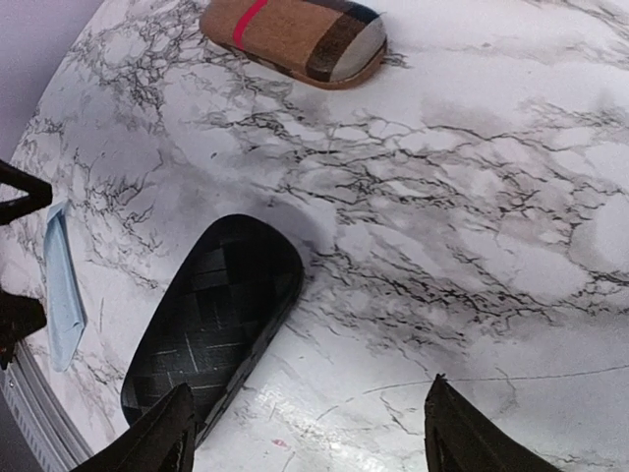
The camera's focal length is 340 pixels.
Operator: Guess how far the point at (404, 159) is from the lens.
(A) 10.2 centimeters
(B) 18.0 centimeters
Robot: B
Operator: Give me the range from the camera to the point at (481, 394).
(A) 13.9 centimeters
(B) 24.3 centimeters
Robot: A
Operator: Report the depth value at the point at (348, 249).
(A) 26.8 centimeters
(B) 18.0 centimeters
Robot: B
Operator: Guess how far the point at (429, 186) is from the lens.
(A) 17.2 centimeters
(B) 53.3 centimeters
(C) 93.8 centimeters
(D) 30.2 centimeters
Robot: A
Operator: From the camera, how far is the point at (393, 264)?
(A) 17.0 centimeters
(B) 31.1 centimeters
Robot: A
